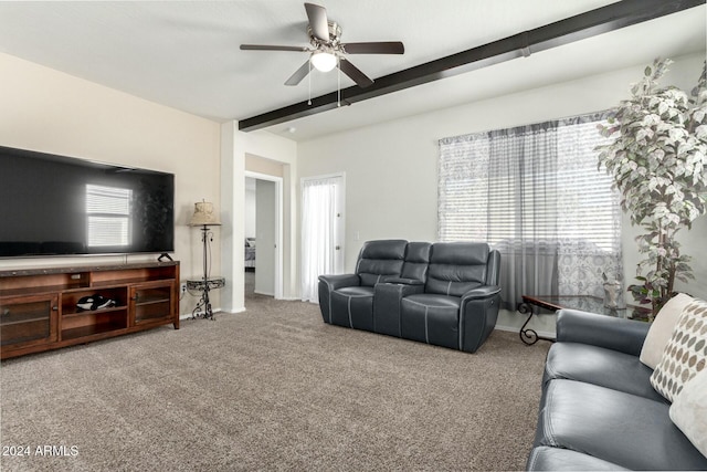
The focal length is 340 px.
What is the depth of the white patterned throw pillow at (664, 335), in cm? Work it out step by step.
Edges: (682, 293), (643, 364)
Physical size: about 38.7 cm
Size in pixels = sqrt((682 - 643)^2 + (364 - 293)^2) = 81 px
Distance = focal length * physical size / size in pixels = 340 * 38.7 / 81 = 162.4 cm
